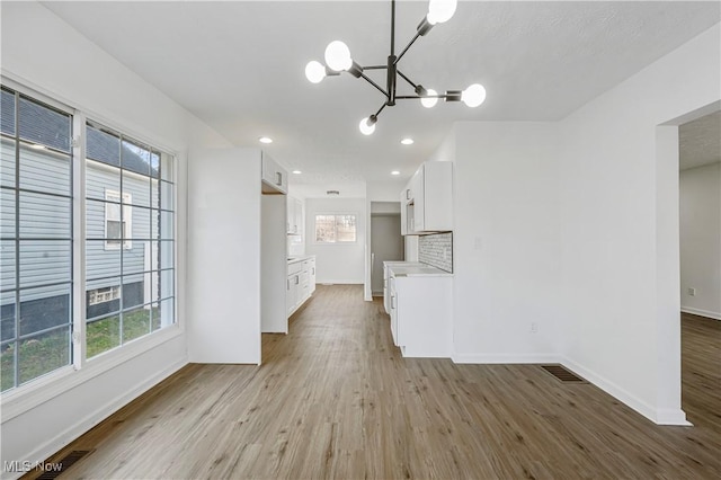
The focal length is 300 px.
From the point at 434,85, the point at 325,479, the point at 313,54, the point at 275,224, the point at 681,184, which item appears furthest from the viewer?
the point at 681,184

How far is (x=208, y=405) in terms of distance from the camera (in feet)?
7.91

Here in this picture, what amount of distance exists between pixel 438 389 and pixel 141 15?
343 cm

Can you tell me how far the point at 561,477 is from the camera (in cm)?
167

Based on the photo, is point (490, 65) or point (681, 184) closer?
point (490, 65)

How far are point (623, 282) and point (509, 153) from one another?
1609 mm

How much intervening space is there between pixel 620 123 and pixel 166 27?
11.4 ft

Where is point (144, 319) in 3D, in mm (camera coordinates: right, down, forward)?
(-1943, 715, 2730)

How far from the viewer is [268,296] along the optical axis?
14.4ft

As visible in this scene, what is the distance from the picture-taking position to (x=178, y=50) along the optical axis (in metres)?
2.12

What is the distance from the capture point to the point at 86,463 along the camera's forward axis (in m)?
1.76

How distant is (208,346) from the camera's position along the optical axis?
323 cm

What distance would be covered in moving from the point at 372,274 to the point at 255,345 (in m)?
4.74

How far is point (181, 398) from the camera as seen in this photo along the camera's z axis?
2508mm

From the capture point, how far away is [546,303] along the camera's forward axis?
3279 millimetres

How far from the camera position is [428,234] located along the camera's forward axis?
489cm

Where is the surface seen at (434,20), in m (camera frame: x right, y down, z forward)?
(0.29, -0.87, 1.20)

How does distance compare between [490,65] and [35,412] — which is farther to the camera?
[490,65]

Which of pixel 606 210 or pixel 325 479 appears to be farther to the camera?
pixel 606 210

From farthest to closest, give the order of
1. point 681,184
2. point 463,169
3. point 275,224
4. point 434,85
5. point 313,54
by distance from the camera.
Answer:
point 681,184, point 275,224, point 463,169, point 434,85, point 313,54

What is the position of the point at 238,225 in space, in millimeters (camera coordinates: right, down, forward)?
(-1293, -149, 3207)

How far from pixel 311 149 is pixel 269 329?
2.67 metres

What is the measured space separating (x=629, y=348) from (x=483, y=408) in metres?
1.31
